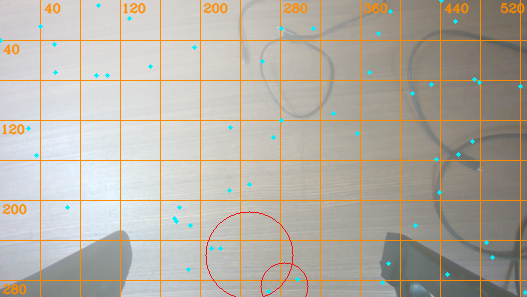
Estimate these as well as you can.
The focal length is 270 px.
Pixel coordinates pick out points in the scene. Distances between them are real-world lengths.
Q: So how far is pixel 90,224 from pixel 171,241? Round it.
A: About 11 centimetres, straight-line.
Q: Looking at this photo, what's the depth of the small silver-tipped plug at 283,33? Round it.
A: Roughly 38 centimetres from the viewpoint.
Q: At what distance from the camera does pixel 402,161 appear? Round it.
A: It's about 34 centimetres away.
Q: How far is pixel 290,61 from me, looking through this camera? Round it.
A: The camera is 38 centimetres from pixel 290,61.
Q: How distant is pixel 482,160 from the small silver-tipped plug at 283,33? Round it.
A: ~31 centimetres
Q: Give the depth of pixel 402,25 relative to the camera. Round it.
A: 37 centimetres from the camera.
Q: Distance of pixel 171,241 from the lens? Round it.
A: Its depth is about 34 centimetres.
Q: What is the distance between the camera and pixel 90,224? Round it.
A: Depth: 36 centimetres.
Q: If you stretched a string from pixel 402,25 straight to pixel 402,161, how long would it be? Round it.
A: About 20 centimetres.
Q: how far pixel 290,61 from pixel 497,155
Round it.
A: The distance is about 29 centimetres.
